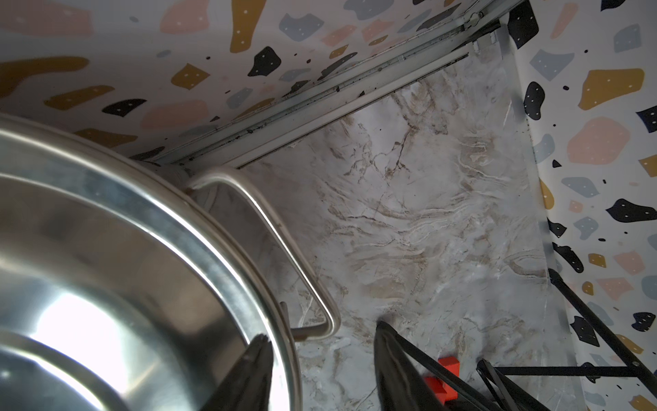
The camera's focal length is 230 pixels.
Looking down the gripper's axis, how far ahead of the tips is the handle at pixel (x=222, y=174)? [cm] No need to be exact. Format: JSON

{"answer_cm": 3}

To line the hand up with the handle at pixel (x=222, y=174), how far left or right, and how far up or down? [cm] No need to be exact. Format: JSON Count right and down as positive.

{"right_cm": -4, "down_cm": -6}

